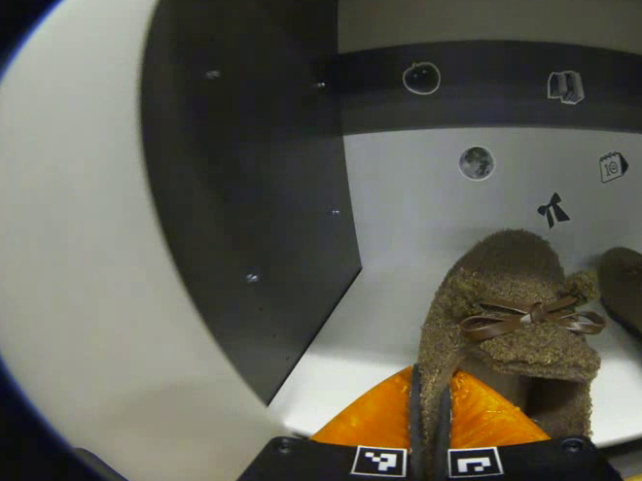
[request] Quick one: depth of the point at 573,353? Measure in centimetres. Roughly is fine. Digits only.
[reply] 9
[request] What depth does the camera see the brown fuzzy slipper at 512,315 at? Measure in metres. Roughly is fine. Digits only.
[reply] 0.11
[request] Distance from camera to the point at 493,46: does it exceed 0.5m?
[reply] nope
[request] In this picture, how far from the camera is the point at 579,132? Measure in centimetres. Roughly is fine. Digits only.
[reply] 22
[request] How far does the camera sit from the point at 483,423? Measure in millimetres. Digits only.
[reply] 79
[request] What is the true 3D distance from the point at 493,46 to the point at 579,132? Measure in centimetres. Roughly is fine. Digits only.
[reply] 14
